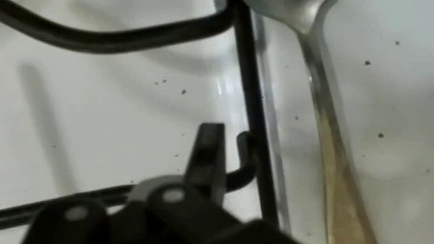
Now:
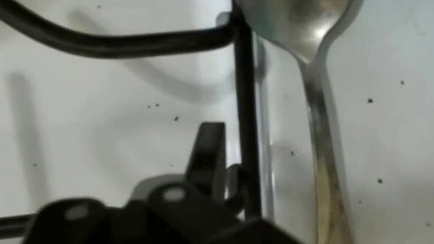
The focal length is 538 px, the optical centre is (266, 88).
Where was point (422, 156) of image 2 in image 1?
[419, 109]
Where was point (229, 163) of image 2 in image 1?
[237, 129]
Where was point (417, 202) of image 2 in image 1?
[417, 151]
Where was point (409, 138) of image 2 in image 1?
[406, 94]
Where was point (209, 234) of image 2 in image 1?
on the gripper
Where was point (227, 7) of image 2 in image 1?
out of view
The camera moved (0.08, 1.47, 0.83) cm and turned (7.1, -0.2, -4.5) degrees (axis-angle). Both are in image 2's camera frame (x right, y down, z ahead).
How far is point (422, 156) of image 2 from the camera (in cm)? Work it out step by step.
Same point in image 1: (419, 109)
Lens distortion: small
Corrected for the turn = (419, 109) rotated by (-7.1, 0.2, 4.5) degrees = (418, 189)
Parallax in y = 189 - 156 = 33 px
Pixels from centre = 189 - 88 = 101 px
Depth = (focal length × move down - pixels from centre × move ahead) / parallax = (538 × 1.47 - 101 × 0.83) / 33 = (790.86 - 83.83) / 33 = 707.03 / 33 = 21.4 cm
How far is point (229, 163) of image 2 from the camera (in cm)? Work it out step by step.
Same point in image 1: (237, 129)
Lens distortion: small
Corrected for the turn = (237, 129) rotated by (-7.1, 0.2, 4.5) degrees = (233, 195)
Parallax in y = 195 - 163 = 32 px
Pixels from centre = 195 - 88 = 107 px
Depth = (focal length × move down - pixels from centre × move ahead) / parallax = (538 × 1.47 - 107 × 0.83) / 32 = (790.86 - 88.81) / 32 = 702.05 / 32 = 21.9 cm
